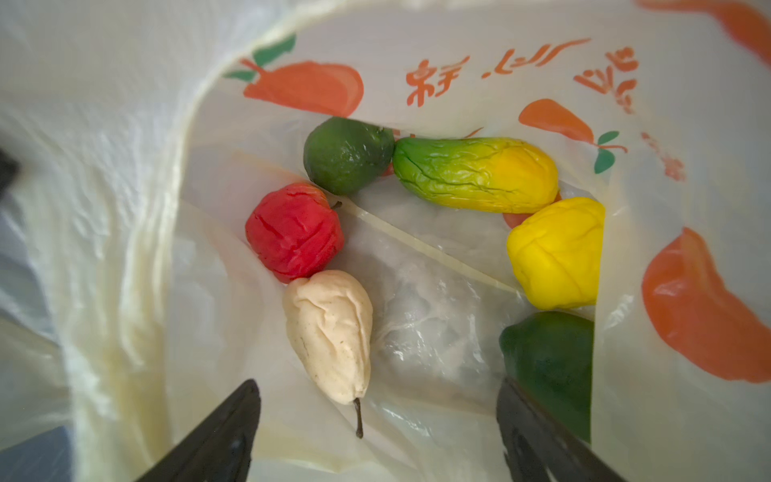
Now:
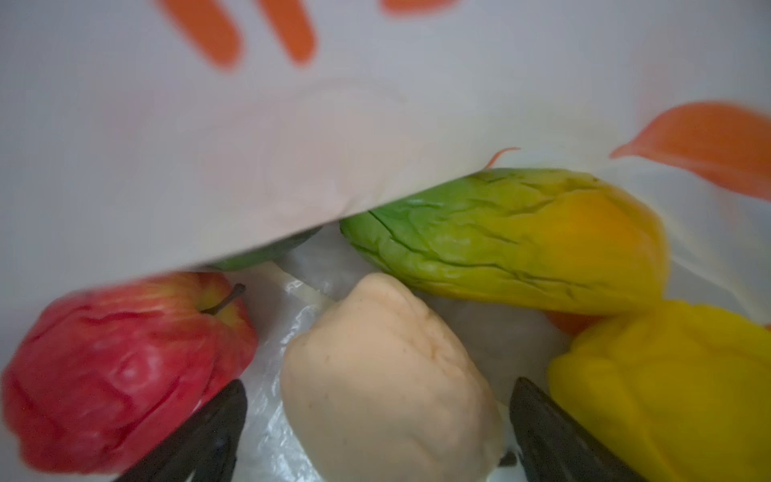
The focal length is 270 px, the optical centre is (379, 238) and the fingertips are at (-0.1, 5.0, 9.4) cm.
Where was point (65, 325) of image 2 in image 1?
[278, 196]
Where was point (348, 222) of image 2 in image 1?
[399, 167]
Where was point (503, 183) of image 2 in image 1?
[476, 144]
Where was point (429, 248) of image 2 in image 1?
[440, 177]
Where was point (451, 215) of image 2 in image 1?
[451, 160]
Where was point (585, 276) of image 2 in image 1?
[511, 187]
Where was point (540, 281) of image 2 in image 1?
[490, 190]
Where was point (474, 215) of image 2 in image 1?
[461, 160]
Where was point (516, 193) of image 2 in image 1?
[481, 149]
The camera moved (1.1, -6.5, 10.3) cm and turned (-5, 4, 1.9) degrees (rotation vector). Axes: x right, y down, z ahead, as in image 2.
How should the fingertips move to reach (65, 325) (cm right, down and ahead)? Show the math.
Match in image 1: (278, 196)
Lens distortion: small
Without the rotation = (278, 196) rotated by (5, -4, -1.9) degrees = (252, 174)
Disparity in x = 252 - 65 = 187 px
Pixels from centre = 252 - 379 = -127 px
Depth = (focal length · move right - pixels from centre · move ahead) / disparity = (270 · 1.1 - (-127) · 10.3) / 187 = (297 - (-1308.1)) / 187 = 1605.1 / 187 = 8.6 cm
Right of the camera ≈ -10.1 cm
Down from the camera ≈ 2.6 cm
From the fingertips = (right, down, depth) - fingertips = (-10.1, 2.6, 8.6) - (-0.1, 5.0, 9.4) = (-10.0, -2.4, -0.8) cm
Would the fingertips close on that exact spot? no
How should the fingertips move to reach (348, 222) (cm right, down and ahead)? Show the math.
Match in image 1: (399, 167)
Lens distortion: small, but non-square pixels can throw off triangulation
Depth by eye ≈ 11.2 cm
Right of the camera = (x - centre x) · depth / focal length = (348 - 379) · 11.2 / 270 = -1.3 cm
Down from the camera = (y - centre y) · depth / focal length = (222 - 238) · 11.2 / 270 = -0.7 cm
From the fingertips = (right, down, depth) - fingertips = (-1.3, -0.7, 11.2) - (-0.1, 5.0, 9.4) = (-1.2, -5.7, 1.8) cm
Would the fingertips close on that exact spot? no
